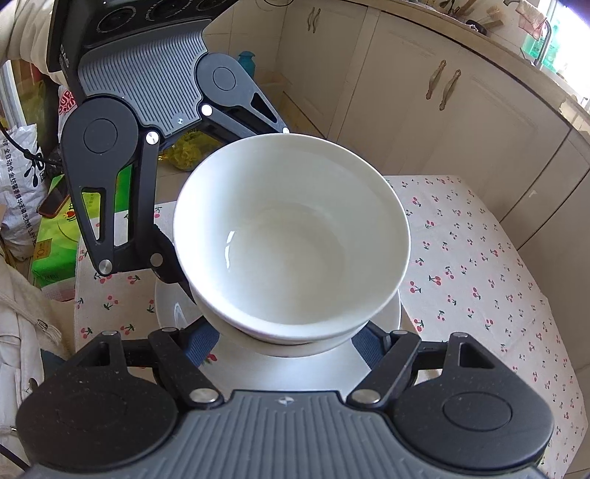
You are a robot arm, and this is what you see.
How far from the camera would you say the green box at column 55, row 239 is? Round it. Answer: 45 centimeters
Compared with the spot at column 155, row 130, is the spot at column 447, row 180 closer to the camera? Answer: no
Please report the distance between the lens and the spot at column 457, row 100. Round it. Answer: 55 centimeters
Give the depth of the spot at column 156, row 250 relative to the camera. Round it. Answer: 13 centimeters
Work out how far the spot at column 325, row 113 is from the camera's viewpoint. Round it. Answer: 118 centimeters
For this image, determine the depth of the spot at column 294, row 253. Round it. Answer: 15 centimeters
How far off is the spot at column 295, row 251 from whoever took this picture? Round it. Answer: 15 centimeters
Let me check the distance from the spot at column 294, row 253 to the green box at column 55, row 239. Round it. Answer: 59 centimeters
